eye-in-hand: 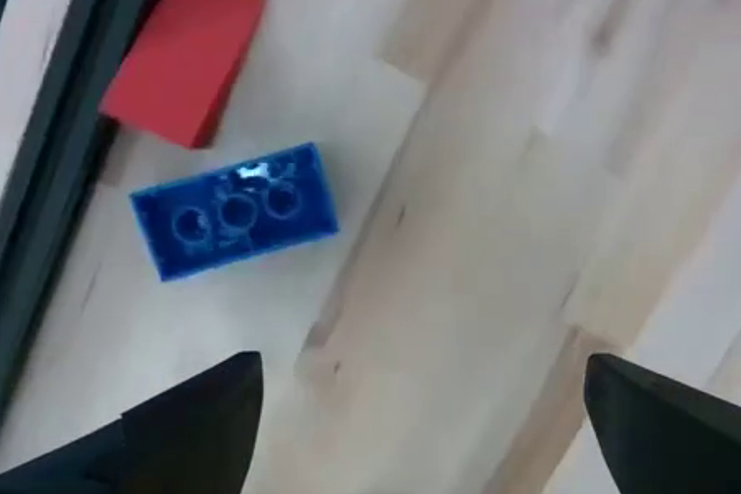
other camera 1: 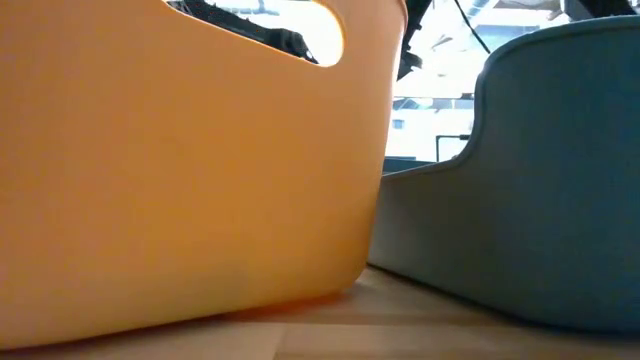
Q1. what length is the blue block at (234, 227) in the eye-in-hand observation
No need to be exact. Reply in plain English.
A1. Somewhere around 61mm.

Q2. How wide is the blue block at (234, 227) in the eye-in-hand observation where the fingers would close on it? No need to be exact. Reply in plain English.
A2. 30mm

